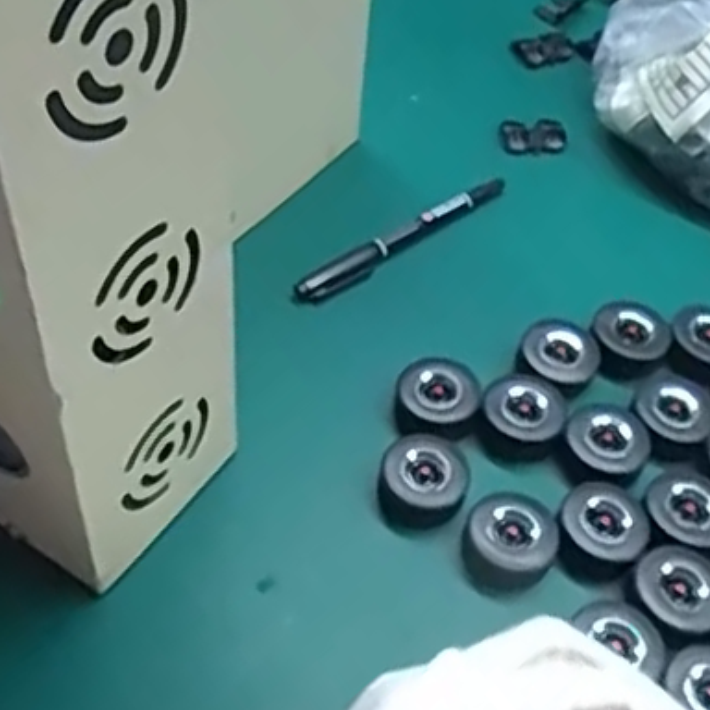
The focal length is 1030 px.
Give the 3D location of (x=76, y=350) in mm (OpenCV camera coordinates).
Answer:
(-81, -1, 303)

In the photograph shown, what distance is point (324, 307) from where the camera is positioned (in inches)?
19.91

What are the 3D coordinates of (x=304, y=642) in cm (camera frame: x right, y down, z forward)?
(-1.9, 11.1, 40.4)

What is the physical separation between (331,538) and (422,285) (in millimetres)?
149

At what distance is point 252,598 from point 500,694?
0.466 ft

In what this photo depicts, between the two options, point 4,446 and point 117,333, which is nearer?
point 117,333

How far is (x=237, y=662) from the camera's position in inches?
15.58

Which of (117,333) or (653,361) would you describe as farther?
(653,361)

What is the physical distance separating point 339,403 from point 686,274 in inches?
8.26

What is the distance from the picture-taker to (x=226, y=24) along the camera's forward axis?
0.33m

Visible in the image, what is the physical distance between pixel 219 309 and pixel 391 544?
0.13m

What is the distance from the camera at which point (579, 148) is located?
59.0cm

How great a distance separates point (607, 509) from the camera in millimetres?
431

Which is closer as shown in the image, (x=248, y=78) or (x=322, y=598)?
(x=248, y=78)

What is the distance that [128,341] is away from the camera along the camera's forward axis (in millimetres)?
326

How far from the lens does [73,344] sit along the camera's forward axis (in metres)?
0.30

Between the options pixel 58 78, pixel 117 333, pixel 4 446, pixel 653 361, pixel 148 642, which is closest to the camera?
pixel 58 78

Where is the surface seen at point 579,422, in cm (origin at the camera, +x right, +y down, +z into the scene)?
(10.0, 3.0, 45.6)

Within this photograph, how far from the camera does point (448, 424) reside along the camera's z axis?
45.6 centimetres

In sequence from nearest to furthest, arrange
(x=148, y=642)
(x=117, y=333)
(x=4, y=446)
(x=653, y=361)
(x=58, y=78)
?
(x=58, y=78)
(x=117, y=333)
(x=4, y=446)
(x=148, y=642)
(x=653, y=361)

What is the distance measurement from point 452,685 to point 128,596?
0.528 feet

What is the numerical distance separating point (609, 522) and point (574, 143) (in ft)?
0.83

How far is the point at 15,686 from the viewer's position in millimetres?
392
